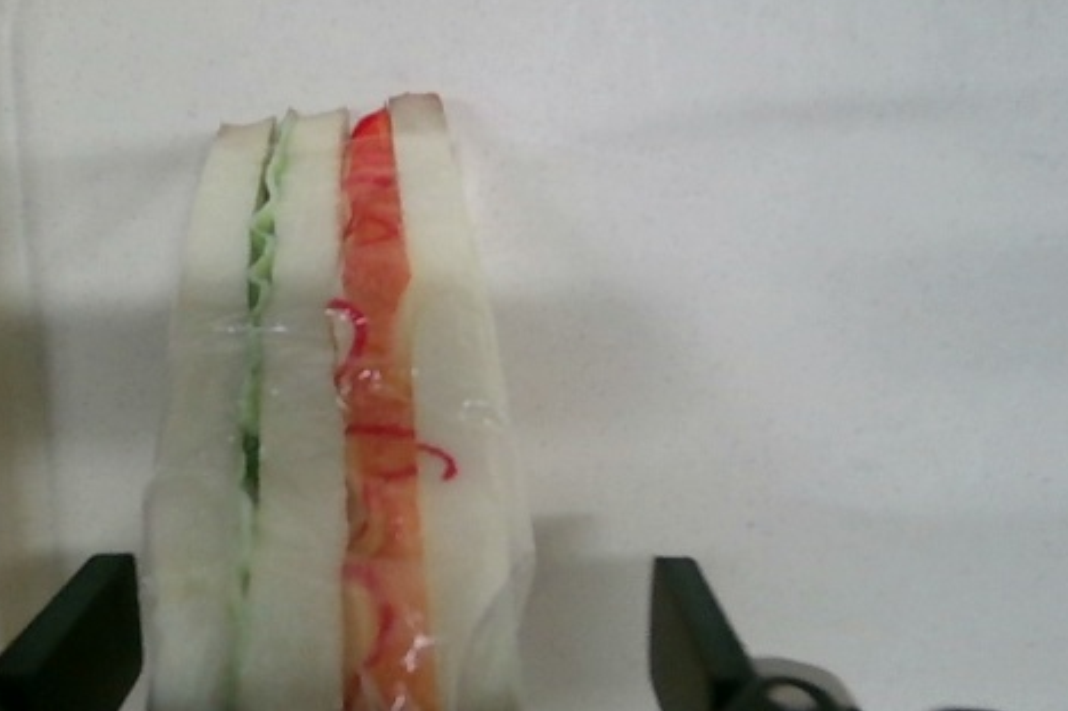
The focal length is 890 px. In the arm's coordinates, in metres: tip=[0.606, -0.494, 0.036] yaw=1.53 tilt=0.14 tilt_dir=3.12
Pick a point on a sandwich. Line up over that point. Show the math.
Sandwich: pixel (337, 506)
Spot straight below the gripper: (402, 570)
Gap right in the picture ≈ -0.006 m
Gap up in the picture ≈ 0.023 m
Picture right, in the arm's axes = (cos(yaw), sin(yaw)) = (cos(1.53), sin(1.53)) = (0.041, 0.999)
Picture up, in the arm's axes = (-sin(yaw), cos(yaw)) = (-0.999, 0.041)
Move = gap right × picture right + gap up × picture up = -0.006 × (0.041, 0.999) + 0.023 × (-0.999, 0.041) = (-0.023, -0.005) m
Goal = tip + move = (0.606, -0.494) + (-0.023, -0.005) = (0.583, -0.499) m
Length of the move = √((-0.023)² + (-0.005)²) = 0.024 m
Already lined up (within 0.02 m)? 0.024 ≥ 0.02, so no
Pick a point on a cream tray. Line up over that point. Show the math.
Cream tray: pixel (829, 184)
Spot straight below the gripper: (402, 570)
Gap right in the picture ≈ 0.090 m
Gap up in the picture ≈ 0.073 m
Picture right, in the arm's axes = (cos(yaw), sin(yaw)) = (cos(1.53), sin(1.53)) = (0.041, 0.999)
Picture up, in the arm's axes = (-sin(yaw), cos(yaw)) = (-0.999, 0.041)
Move = gap right × picture right + gap up × picture up = 0.090 × (0.041, 0.999) + 0.073 × (-0.999, 0.041) = (-0.069, 0.093) m
Goal = tip + move = (0.606, -0.494) + (-0.069, 0.093) = (0.537, -0.401) m
Length of the move = √((-0.069)² + 0.093²) = 0.116 m
Already lined up (within 0.02 m)? 0.116 ≥ 0.02, so no
